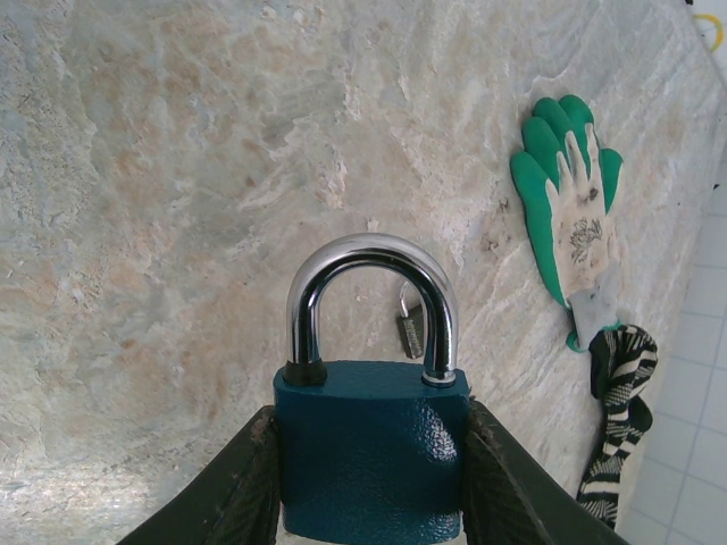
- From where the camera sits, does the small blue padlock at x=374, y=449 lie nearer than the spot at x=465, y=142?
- Yes
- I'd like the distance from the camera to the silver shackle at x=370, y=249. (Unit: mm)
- About 82 millimeters
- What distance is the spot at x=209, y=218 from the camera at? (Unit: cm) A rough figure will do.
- About 21 centimeters
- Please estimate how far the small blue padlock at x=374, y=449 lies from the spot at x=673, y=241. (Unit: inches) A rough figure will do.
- About 23 inches
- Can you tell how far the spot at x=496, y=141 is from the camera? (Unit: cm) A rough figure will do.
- About 32 centimeters
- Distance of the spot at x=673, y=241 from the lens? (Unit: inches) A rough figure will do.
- About 20 inches
